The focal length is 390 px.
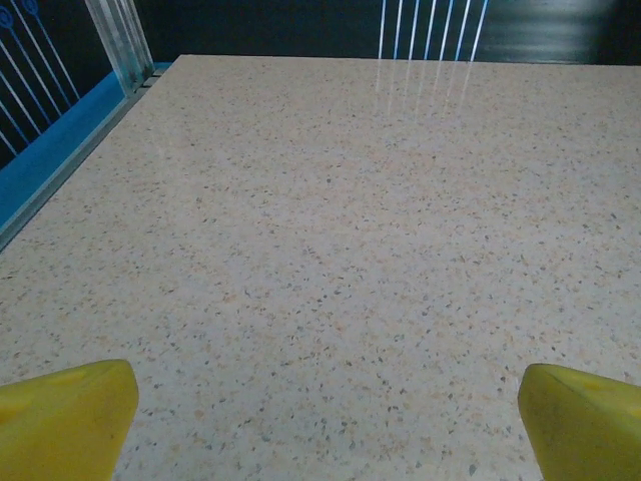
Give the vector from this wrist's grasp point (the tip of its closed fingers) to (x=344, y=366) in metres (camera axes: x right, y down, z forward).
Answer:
(0.011, 0.033, 0.115)

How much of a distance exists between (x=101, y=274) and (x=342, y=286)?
6.24 inches

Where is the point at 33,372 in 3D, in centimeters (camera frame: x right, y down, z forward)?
(-15.6, 7.2, 21.0)

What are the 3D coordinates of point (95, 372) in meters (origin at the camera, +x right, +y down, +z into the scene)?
(-0.048, 0.028, 0.082)

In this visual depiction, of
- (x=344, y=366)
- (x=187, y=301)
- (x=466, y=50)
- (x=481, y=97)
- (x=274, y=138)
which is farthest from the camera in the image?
(x=466, y=50)

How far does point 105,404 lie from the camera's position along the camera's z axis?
0.083m

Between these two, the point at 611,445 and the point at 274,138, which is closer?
the point at 611,445

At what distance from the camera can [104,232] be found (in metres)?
0.282

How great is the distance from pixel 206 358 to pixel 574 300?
0.218 m

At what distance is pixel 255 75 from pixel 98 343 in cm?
34.6

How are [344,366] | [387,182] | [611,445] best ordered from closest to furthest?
[611,445]
[344,366]
[387,182]

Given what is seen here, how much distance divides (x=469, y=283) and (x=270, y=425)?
14.4cm

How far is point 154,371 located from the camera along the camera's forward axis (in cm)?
20.8

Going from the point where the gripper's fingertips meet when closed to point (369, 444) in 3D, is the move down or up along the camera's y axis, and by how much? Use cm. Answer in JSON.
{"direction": "down", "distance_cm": 6.1}

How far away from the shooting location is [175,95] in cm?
42.6

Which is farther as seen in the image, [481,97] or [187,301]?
[481,97]

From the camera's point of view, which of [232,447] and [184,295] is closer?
[232,447]

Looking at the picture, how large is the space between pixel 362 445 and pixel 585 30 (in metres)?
0.498

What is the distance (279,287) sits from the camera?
0.245 metres

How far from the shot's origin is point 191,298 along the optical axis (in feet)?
0.790

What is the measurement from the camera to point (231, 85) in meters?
0.437

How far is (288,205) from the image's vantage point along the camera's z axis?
297mm

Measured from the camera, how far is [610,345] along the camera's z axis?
0.694 feet

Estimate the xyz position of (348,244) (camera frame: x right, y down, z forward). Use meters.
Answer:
(0.019, 0.003, 0.269)

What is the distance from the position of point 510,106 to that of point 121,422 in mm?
424

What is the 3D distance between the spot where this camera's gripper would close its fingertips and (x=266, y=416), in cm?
11.4

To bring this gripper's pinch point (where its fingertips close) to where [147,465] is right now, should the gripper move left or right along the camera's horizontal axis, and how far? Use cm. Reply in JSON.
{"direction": "left", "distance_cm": 8.0}
